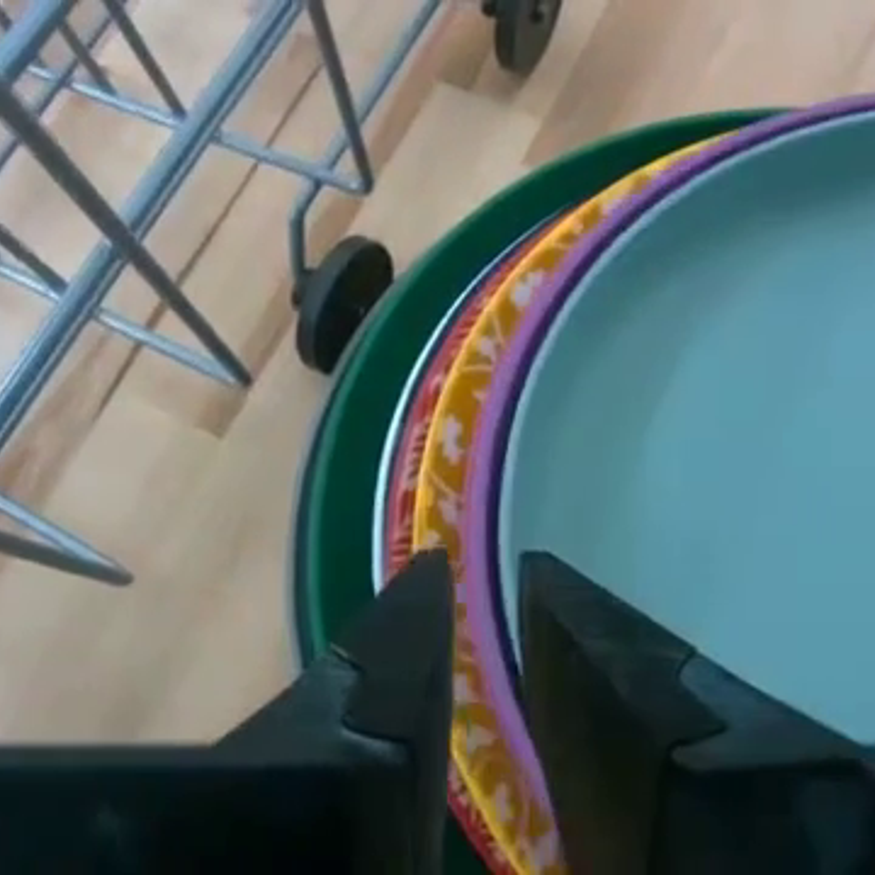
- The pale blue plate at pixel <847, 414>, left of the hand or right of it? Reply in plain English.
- Right for the pale blue plate at pixel <847, 414>.
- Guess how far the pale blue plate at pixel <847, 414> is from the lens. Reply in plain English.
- Roughly 0.169 metres from the viewpoint.
